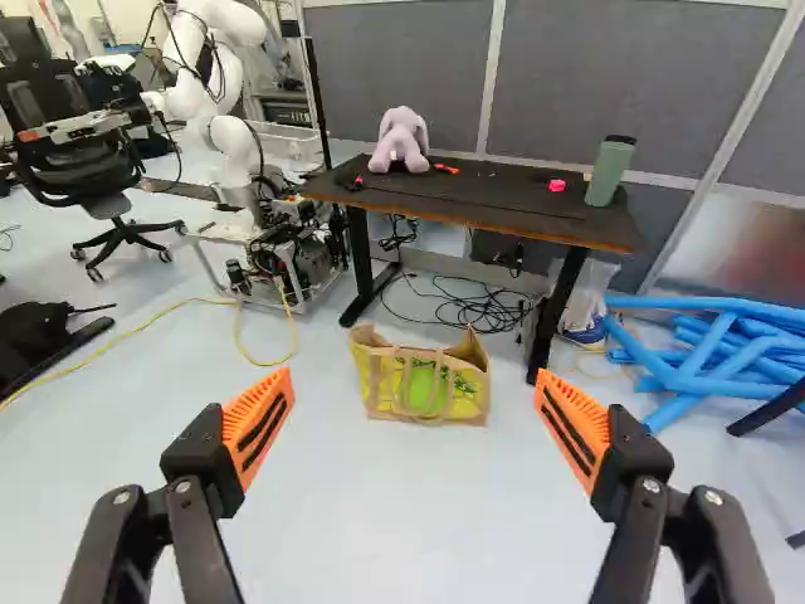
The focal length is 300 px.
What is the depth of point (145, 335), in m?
1.436
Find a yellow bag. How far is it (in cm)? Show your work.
Position in the image: (453, 394)
Opposite edges: (358, 373), (489, 376)
Apparent size = sqrt((489 - 358)^2 + (376 - 373)^2) = 131 px
Actual size: about 46.1 cm
Depth = focal length * actual size / apparent size = 300 * 46.1 / 131 = 105.6 cm
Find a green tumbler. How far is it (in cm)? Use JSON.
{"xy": [610, 174], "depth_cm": 88.6}
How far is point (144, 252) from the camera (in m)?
2.040
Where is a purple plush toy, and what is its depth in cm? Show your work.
Position in the image: (400, 141)
Opposite edges: (398, 107), (398, 161)
Apparent size = 161 - 107 = 54 px
Actual size: about 20.2 cm
Depth = focal length * actual size / apparent size = 300 * 20.2 / 54 = 112.2 cm
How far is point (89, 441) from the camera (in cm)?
104.0
